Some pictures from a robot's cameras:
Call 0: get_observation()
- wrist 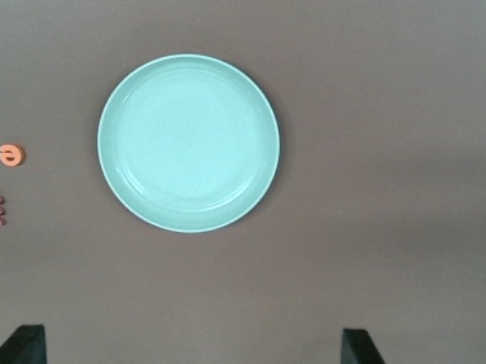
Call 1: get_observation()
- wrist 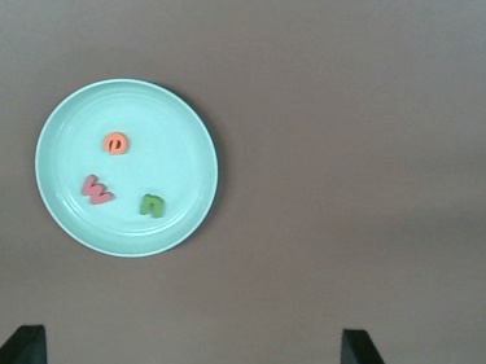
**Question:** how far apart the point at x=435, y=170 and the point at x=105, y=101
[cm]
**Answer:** 36.7 cm.

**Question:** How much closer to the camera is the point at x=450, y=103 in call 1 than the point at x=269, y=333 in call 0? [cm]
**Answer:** 9.4 cm.

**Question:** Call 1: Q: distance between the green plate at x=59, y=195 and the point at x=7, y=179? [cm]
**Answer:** 6.7 cm.

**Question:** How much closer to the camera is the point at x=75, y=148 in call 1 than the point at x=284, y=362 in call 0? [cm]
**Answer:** 9.4 cm.

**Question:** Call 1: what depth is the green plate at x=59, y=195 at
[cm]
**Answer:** 55.8 cm.

